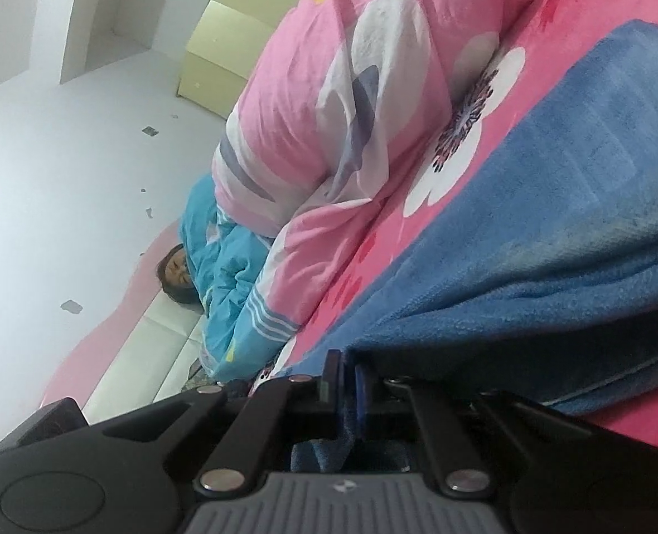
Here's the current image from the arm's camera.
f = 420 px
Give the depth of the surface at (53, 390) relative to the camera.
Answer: 1.18 meters.
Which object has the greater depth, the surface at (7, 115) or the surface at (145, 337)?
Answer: The surface at (7, 115).
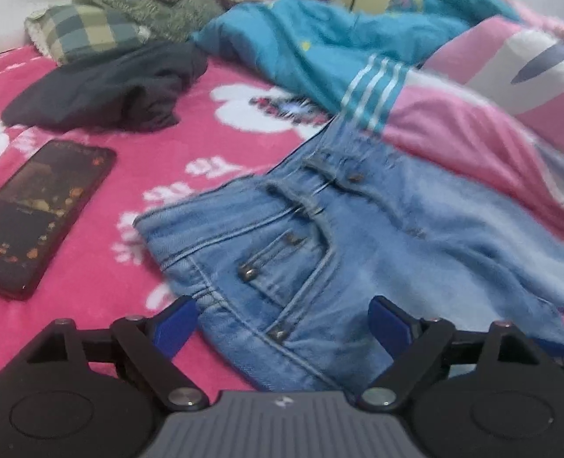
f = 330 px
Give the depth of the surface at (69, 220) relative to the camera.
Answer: 0.19 meters.
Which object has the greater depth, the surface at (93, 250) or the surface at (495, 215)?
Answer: The surface at (495, 215).
